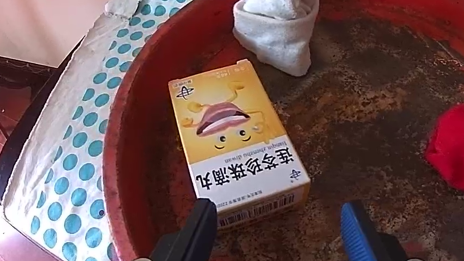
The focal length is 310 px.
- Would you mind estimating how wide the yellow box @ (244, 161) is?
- 2.0 inches
